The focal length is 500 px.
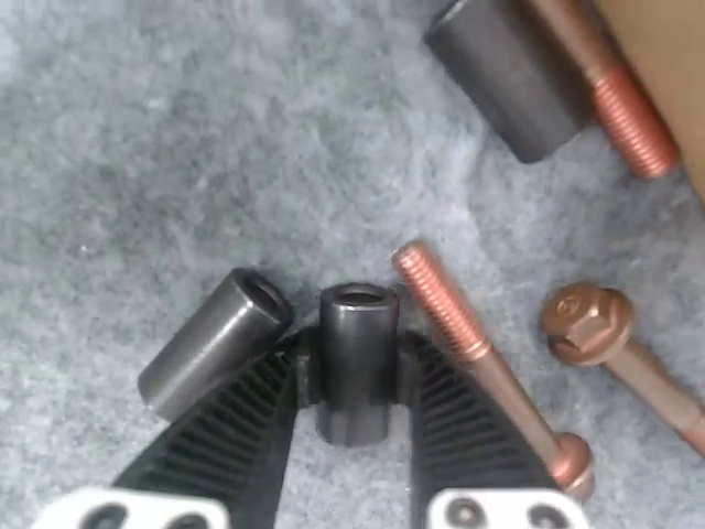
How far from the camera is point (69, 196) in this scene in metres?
0.114

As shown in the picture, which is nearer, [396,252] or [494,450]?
[494,450]

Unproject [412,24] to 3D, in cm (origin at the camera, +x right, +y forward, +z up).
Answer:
(1.1, 10.7, 5.2)

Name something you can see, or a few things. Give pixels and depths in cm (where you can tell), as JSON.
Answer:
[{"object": "copper bolt", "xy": [485, 365], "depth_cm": 12.1}, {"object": "cardboard box", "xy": [661, 33]}, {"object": "larger sleeve", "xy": [507, 72], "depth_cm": 9.6}, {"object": "short black sleeve", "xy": [358, 336], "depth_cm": 10.8}]

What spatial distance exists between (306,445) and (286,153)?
7.4 cm

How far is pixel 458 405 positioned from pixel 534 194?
53mm

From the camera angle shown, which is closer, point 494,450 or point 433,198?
point 494,450

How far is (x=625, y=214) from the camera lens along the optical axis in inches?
4.67

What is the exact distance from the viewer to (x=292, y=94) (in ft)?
0.360

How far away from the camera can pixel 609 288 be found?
0.122 m

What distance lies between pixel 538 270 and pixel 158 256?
0.091 metres

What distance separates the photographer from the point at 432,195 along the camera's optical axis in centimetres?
11.6

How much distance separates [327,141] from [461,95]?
31mm

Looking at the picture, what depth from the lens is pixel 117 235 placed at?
116 millimetres

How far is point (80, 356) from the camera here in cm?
12.3

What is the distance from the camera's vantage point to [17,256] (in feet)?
0.383

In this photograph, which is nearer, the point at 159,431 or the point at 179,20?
the point at 179,20

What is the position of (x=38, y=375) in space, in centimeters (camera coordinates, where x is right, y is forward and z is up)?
(-8.1, 12.4, -2.7)
